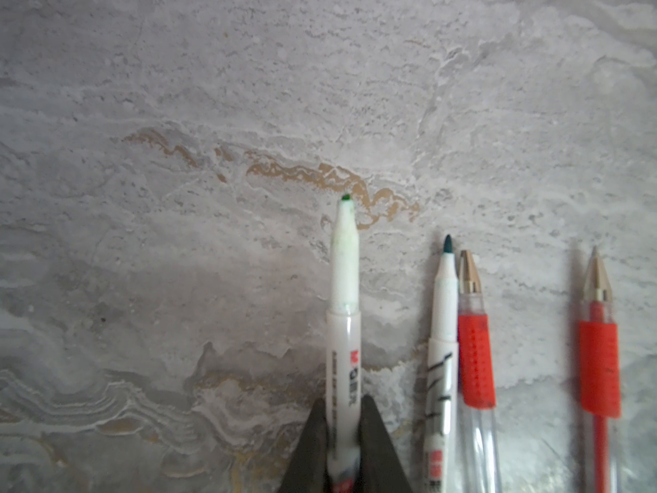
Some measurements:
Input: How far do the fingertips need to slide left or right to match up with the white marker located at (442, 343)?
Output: Right by 3.4 cm
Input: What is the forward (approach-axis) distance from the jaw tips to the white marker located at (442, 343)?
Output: Around 1.1 cm
